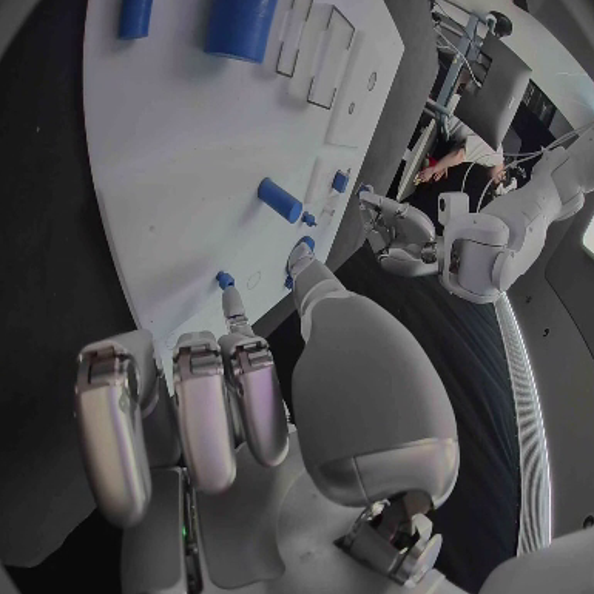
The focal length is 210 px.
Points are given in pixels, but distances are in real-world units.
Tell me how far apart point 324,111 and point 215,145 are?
137 mm

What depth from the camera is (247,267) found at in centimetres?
21.5

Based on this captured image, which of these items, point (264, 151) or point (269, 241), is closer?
point (264, 151)

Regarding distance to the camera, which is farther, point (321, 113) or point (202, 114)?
point (321, 113)

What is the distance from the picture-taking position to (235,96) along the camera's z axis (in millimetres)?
109

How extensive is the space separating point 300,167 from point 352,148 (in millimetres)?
126

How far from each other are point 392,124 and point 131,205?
491 mm

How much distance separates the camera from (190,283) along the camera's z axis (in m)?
0.153

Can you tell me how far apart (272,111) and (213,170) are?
2.51 inches

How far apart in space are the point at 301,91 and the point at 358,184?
27.6 cm

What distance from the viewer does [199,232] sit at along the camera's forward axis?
0.138 meters

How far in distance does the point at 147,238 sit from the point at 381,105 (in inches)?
14.39

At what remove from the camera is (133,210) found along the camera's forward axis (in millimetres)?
89

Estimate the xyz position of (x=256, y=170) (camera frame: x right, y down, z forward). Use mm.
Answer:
(-32, -82, 155)

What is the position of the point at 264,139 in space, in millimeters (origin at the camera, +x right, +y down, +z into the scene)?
(-26, -101, 148)

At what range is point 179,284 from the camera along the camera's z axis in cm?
14.4

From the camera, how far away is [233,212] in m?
0.157

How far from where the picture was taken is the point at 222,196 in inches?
5.51

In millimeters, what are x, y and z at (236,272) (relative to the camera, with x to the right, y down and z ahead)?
(-60, -20, 202)

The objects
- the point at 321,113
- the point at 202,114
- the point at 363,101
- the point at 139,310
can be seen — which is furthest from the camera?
the point at 363,101

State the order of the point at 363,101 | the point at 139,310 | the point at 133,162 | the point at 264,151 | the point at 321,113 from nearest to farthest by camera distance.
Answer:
the point at 133,162 < the point at 139,310 < the point at 264,151 < the point at 321,113 < the point at 363,101

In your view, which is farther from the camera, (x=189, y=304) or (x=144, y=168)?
(x=189, y=304)

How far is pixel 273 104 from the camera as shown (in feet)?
0.450
